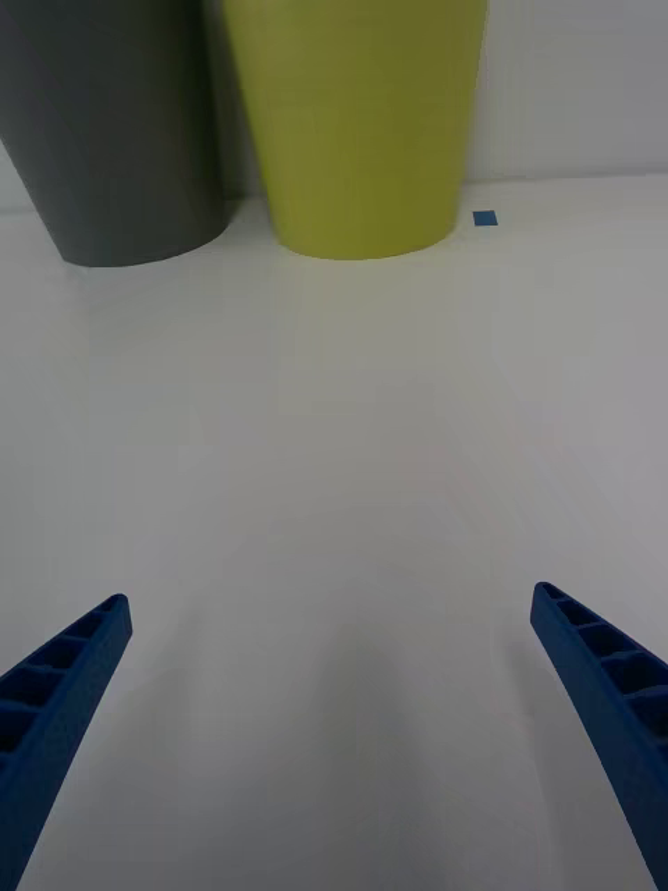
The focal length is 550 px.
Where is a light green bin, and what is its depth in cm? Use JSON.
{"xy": [354, 127], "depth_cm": 35.7}
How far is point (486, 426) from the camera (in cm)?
26.0
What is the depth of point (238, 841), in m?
0.14
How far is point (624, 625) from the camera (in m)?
0.18
